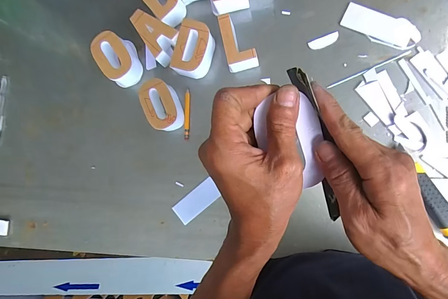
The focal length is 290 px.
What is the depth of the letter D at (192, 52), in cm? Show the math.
Edge pixels: (201, 22), (186, 76)
Actual span: about 9.6 cm
Span in pixels = sqrt((201 - 186)^2 + (76 - 22)^2) = 56 px
Depth = focal length * actual span / span in pixels = 290 * 9.6 / 56 = 49.7 cm
